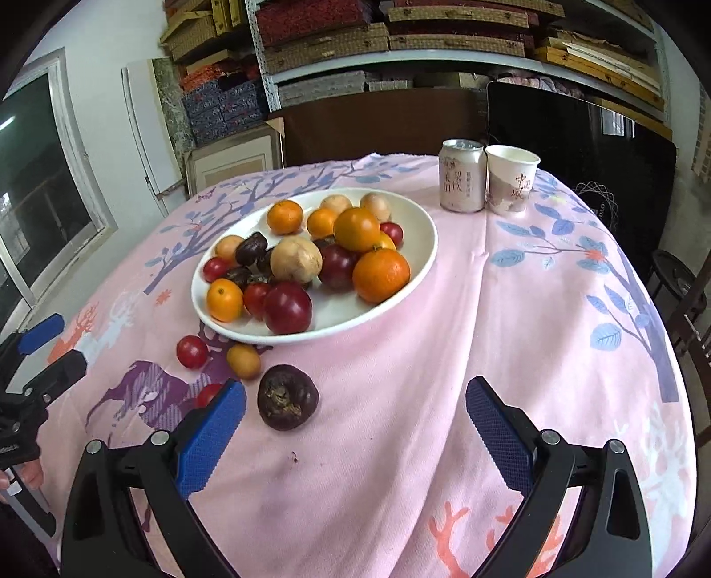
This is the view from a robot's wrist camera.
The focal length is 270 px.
Q1. What is the depth value of the spot at pixel x=193, y=379 (cm)?
A1. 20.4

Q2. Can you estimate how far the spot at pixel x=399, y=87 is from the spot at pixel x=286, y=155 (cm)?
A2. 59.2

Q3. How far back from the lens is the spot at pixel x=399, y=87 (cm)?
A3. 90.2

Q4. What is the Euclidean distance between the spot at pixel x=434, y=251 and the spot at pixel x=193, y=379 (cm)?
A4. 24.0

Q5. How big is the depth gap between the spot at pixel x=475, y=244 and the spot at pixel x=308, y=309 (cm)?
A5. 7.7

Q6. Is the spot at pixel x=587, y=378 farther from the camera than the spot at pixel x=434, y=251?
A6. No

Q7. 60 cm: is the spot at pixel x=286, y=155 farther than that from the camera?
A7. Yes

